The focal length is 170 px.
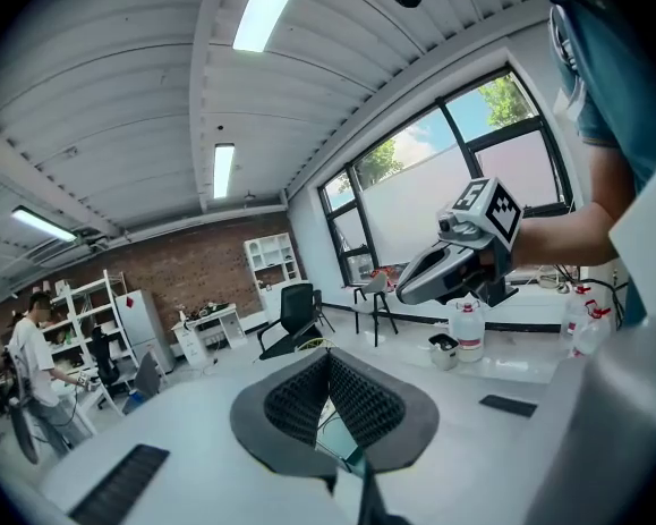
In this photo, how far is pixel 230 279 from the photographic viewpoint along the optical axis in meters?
3.682

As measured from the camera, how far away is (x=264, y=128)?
6.260ft

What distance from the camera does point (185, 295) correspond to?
3.085 m

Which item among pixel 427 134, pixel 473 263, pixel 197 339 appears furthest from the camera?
pixel 197 339

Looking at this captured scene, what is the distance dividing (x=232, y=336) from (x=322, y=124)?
166.37 inches

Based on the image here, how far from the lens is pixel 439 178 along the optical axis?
197.3cm

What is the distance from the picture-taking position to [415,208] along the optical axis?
2376 millimetres

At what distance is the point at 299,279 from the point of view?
174.19 inches

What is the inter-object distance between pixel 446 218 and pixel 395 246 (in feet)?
9.260

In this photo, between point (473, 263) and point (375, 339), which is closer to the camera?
point (473, 263)

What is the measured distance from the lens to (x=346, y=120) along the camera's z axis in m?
2.204

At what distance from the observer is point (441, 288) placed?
173 mm

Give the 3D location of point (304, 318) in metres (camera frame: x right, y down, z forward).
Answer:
(-0.258, 0.603, 1.793)

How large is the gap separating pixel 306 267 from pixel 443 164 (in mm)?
3846

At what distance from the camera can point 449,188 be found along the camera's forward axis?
1911 millimetres

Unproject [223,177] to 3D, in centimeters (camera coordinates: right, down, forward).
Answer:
(-146.6, -120.2, 205.6)

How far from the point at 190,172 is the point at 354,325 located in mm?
3781

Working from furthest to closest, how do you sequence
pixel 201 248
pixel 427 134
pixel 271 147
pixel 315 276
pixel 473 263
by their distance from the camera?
1. pixel 315 276
2. pixel 201 248
3. pixel 271 147
4. pixel 427 134
5. pixel 473 263

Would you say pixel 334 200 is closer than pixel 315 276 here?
Yes

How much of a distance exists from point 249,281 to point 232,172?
2447 millimetres

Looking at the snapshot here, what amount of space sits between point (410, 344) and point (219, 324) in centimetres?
378.7

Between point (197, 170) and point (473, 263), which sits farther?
point (197, 170)

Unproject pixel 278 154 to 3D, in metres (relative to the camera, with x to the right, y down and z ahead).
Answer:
(-0.863, -1.871, 2.631)
